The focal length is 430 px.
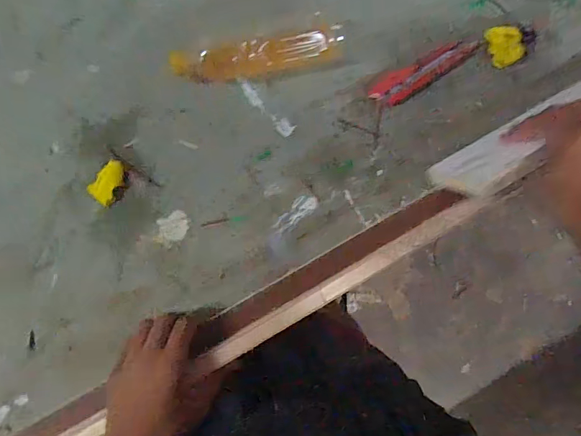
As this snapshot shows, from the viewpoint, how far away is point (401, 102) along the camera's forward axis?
538mm

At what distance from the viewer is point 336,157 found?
518 millimetres

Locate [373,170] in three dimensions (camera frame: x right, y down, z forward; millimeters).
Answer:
(100, -57, 524)

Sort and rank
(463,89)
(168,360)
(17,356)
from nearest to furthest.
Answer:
1. (168,360)
2. (17,356)
3. (463,89)

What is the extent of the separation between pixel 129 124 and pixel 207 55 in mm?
119

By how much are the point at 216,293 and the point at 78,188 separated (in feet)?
0.647

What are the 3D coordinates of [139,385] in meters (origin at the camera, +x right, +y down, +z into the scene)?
(-0.138, 0.152, 0.381)

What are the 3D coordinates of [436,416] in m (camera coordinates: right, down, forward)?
(0.159, 0.217, 0.475)

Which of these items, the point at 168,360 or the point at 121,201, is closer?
the point at 168,360

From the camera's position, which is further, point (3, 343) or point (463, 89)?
point (463, 89)

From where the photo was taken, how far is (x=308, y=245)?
50.2 centimetres

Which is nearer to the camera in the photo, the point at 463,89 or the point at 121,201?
the point at 121,201

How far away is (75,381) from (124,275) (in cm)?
12.5

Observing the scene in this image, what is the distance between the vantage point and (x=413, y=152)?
540 mm

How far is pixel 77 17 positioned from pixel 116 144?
150 mm

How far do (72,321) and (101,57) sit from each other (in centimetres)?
30.2

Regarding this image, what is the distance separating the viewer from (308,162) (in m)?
0.515

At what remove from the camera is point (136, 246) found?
47.7cm

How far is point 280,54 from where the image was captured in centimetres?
49.9

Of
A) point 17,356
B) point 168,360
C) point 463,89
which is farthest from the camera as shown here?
point 463,89

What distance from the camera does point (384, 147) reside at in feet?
1.743

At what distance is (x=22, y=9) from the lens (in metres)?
0.462

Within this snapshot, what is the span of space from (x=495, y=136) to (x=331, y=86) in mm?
193
